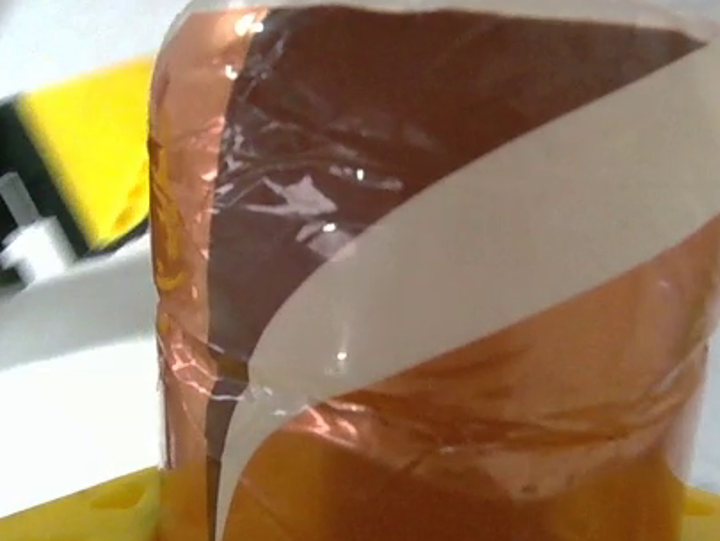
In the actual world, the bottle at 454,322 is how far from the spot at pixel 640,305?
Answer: 1.7 centimeters
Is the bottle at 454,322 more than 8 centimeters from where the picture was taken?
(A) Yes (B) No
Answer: (B) No
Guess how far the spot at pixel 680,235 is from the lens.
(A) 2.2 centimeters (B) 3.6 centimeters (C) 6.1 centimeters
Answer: (C) 6.1 centimeters
